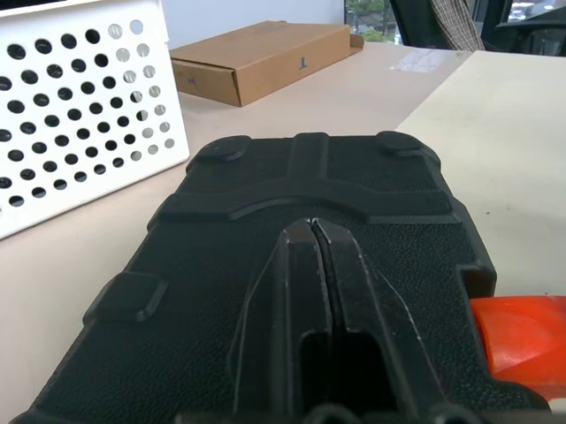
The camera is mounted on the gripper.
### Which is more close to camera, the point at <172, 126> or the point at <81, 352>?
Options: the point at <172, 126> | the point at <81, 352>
the point at <81, 352>

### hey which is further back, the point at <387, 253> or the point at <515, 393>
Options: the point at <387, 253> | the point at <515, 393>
the point at <387, 253>

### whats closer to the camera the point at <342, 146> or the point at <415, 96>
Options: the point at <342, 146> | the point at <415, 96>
the point at <342, 146>

